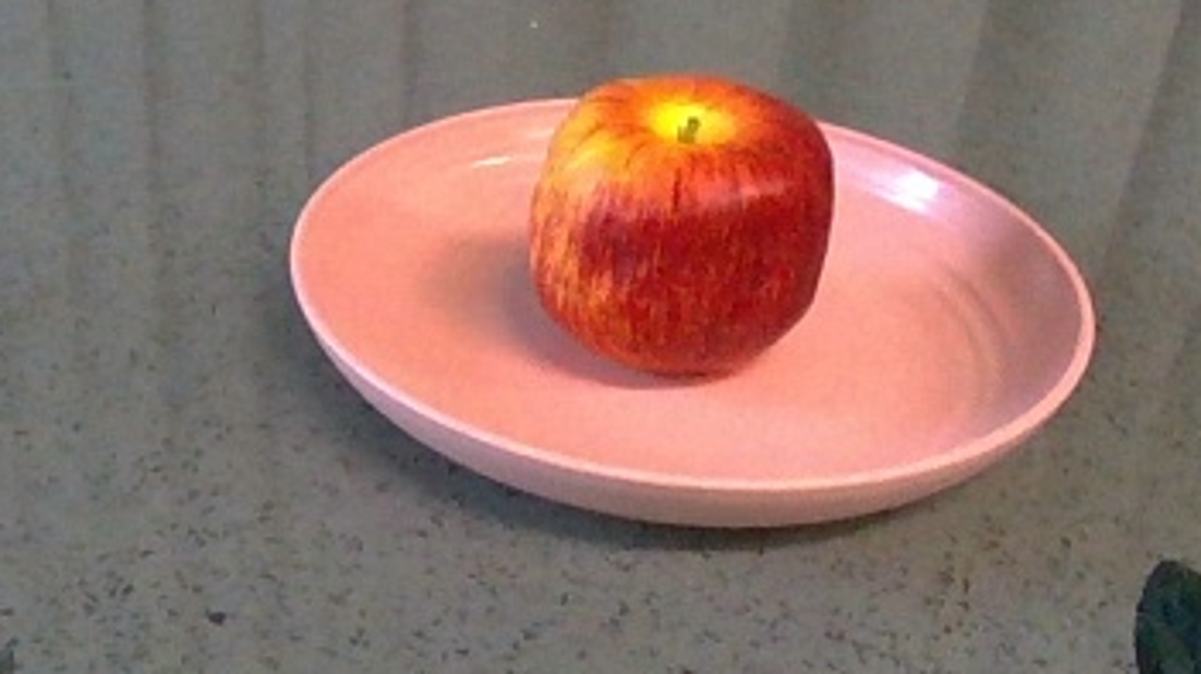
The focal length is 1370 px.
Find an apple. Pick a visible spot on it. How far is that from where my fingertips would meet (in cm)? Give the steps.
Where the fingertips would meet: pixel (536, 584), depth ≈ 10.2 cm
Apple: pixel (679, 224), depth ≈ 29.5 cm
Ahead = object depth - fingertip depth = 29.5 - 10.2 = 19.3 cm
Right of the fingertips ≈ 4.8 cm
Down from the fingertips ≈ -3.7 cm
Distance = sqrt(ahead^2 + right^2 + down^2) = sqrt(19.3^2 + 4.8^2 + (-3.7)^2) = 20.2 cm
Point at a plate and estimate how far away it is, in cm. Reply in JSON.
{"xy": [935, 384], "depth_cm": 32.9}
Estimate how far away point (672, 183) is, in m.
0.295
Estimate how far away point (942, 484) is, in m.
0.275
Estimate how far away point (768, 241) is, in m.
0.298
